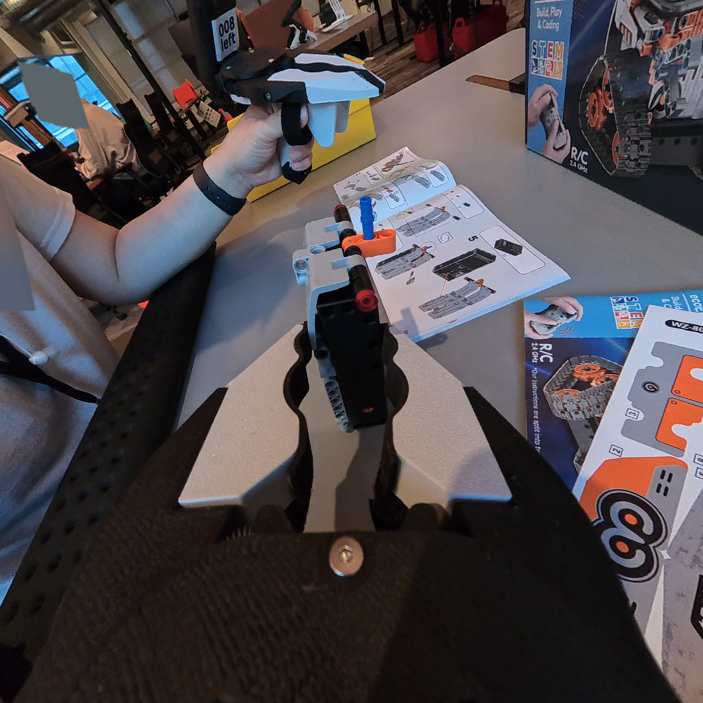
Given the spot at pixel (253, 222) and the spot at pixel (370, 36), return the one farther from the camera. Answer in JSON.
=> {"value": "spot at pixel (370, 36)"}
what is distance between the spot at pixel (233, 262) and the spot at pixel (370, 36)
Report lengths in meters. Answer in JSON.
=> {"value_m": 6.708}
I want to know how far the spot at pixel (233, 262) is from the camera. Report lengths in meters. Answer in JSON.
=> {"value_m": 0.438}
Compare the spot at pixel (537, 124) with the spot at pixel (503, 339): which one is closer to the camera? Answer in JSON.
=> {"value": "spot at pixel (503, 339)"}
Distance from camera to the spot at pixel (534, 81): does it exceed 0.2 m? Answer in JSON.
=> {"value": true}
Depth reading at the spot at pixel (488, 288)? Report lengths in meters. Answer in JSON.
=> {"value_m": 0.226}
